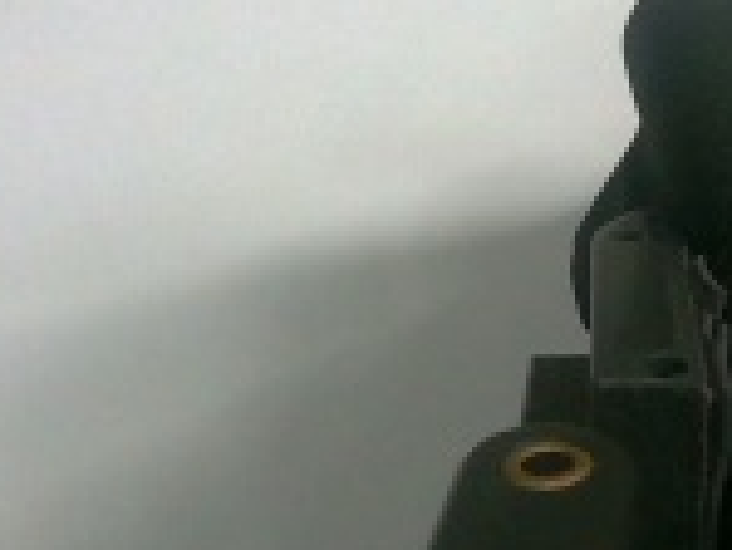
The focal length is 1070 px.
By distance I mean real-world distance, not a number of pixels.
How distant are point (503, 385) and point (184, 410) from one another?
0.148 feet

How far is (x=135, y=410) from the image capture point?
0.153m

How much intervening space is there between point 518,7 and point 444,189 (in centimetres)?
5.1

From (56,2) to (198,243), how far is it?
0.174ft

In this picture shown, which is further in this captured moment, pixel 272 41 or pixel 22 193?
pixel 272 41

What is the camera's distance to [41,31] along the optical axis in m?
0.188

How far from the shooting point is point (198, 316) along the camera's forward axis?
162mm

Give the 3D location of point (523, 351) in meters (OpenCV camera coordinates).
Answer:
(0.025, 0.012, 0.166)

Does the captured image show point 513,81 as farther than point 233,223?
Yes

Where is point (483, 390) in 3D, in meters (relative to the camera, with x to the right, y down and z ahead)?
(0.018, 0.017, 0.161)

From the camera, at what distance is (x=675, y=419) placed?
78 millimetres

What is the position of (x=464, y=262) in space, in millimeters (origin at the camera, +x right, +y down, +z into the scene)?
(16, -2, 174)

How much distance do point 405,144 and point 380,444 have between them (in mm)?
56

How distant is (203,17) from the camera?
19.5 cm

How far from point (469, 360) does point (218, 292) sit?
0.038 meters

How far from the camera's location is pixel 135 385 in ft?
0.509

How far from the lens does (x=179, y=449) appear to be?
0.150 meters

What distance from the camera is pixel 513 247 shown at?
0.176 meters

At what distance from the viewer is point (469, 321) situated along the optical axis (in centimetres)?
16.8

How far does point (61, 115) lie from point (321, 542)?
8.0 cm
